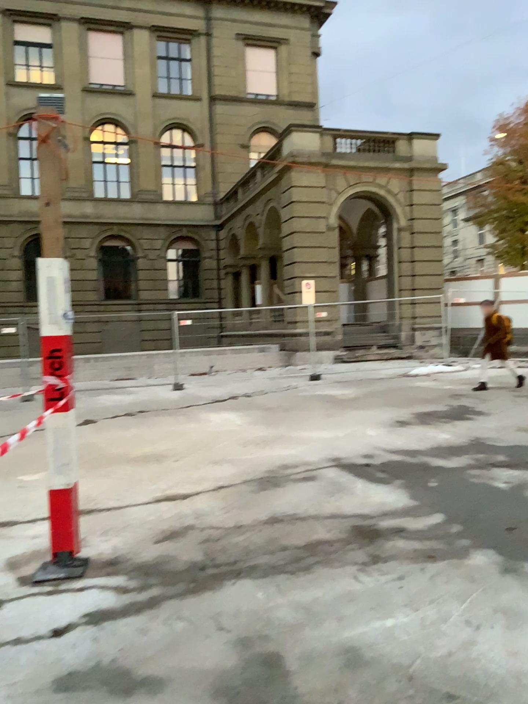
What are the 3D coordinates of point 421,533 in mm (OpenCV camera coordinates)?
(1063, 1273, 3934)

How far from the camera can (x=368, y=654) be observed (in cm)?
256

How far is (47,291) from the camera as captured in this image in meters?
3.76

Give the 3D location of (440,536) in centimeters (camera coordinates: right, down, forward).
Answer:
(117, 127, 387)

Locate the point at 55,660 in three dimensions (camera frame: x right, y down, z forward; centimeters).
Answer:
(-95, 145, 268)

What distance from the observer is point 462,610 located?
288 centimetres

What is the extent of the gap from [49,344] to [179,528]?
1.67 m

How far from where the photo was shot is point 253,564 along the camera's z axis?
363 cm

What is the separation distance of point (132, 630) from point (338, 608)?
1.04m

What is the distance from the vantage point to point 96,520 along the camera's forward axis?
15.2 feet

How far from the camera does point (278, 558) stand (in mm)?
3689

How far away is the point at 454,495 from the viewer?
4.64 m

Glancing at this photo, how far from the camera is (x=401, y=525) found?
411 centimetres

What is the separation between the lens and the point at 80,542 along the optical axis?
4.19 metres
